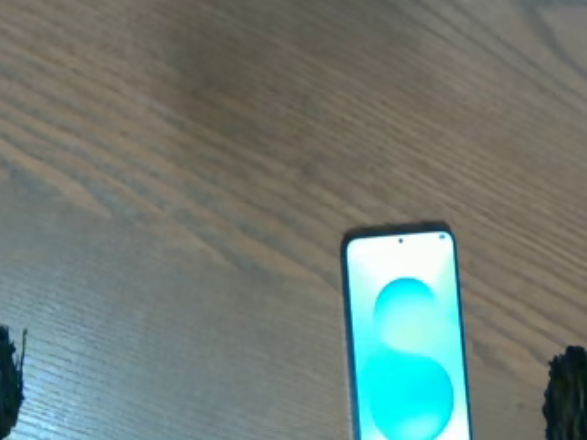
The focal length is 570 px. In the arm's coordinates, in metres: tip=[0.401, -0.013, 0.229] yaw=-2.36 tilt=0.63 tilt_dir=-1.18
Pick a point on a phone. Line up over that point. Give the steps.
Phone: pixel (403, 294)
Going straight down, the gripper lands at: (168, 291)
Error right in the image ≈ 0.143 m
Error up in the image ≈ -0.002 m
Image right, in the arm's axes = (cos(yaw), sin(yaw)) = (cos(-2.36), sin(-2.36)) = (-0.710, -0.704)
Image up, in the arm's axes = (-sin(yaw), cos(yaw)) = (0.704, -0.710)
Move = error right × image right + error up × image up = 0.143 × (-0.710, -0.704) + (-0.002) × (0.704, -0.710) = (-0.103, -0.099) m
Goal = tip + move = (0.401, -0.013) + (-0.103, -0.099) = (0.298, -0.112) m
Length of the move = √((-0.103)² + (-0.099)²) = 0.143 m
Lined up before moving (within 0.02 m)? 0.143 ≥ 0.02, so no
